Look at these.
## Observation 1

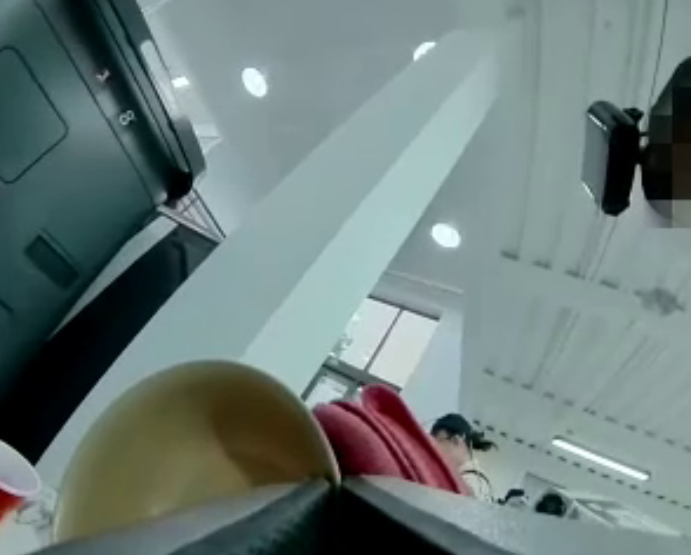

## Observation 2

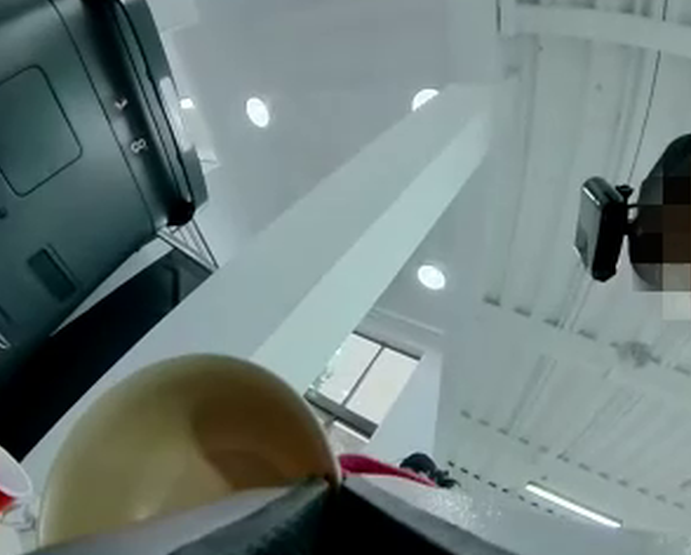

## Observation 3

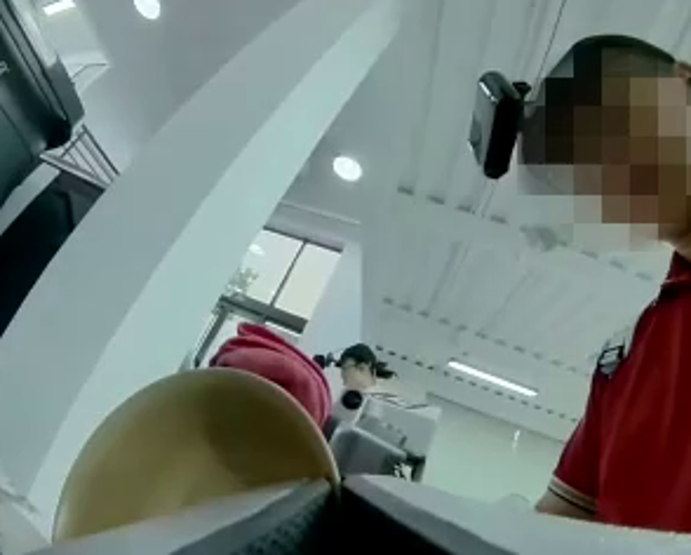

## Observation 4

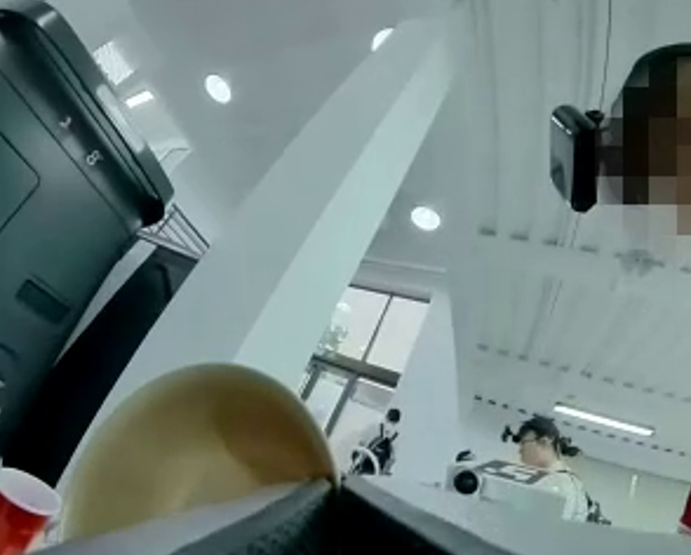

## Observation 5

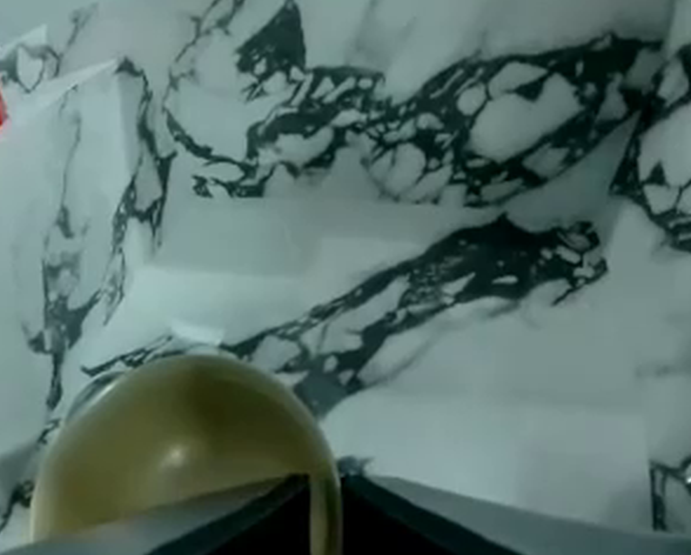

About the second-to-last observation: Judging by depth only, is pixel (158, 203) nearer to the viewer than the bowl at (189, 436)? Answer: No.
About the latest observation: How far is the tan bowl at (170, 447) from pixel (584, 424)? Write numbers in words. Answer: Eighteen centimetres.
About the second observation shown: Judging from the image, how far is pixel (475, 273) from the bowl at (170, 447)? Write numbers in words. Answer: Two hundred thirty-five centimetres.
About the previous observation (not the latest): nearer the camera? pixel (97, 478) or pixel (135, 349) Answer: Pixel (97, 478).
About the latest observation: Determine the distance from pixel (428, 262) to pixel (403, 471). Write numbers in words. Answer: Twelve centimetres.
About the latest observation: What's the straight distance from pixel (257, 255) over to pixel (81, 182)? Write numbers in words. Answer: Twelve centimetres.
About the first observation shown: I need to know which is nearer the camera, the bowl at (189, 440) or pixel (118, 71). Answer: The bowl at (189, 440).
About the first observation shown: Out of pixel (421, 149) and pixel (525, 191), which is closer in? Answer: Pixel (421, 149).
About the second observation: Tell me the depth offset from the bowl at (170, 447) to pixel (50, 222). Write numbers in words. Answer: Thirty-three centimetres.
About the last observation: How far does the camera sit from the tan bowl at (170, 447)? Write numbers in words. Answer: Twelve centimetres.
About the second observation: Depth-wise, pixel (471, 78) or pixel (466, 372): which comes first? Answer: Pixel (471, 78).
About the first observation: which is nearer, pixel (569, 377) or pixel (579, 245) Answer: Pixel (579, 245).
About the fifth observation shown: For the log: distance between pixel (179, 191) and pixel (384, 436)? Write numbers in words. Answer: Twenty-four centimetres.
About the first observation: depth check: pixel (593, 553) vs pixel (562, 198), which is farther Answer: Pixel (562, 198).
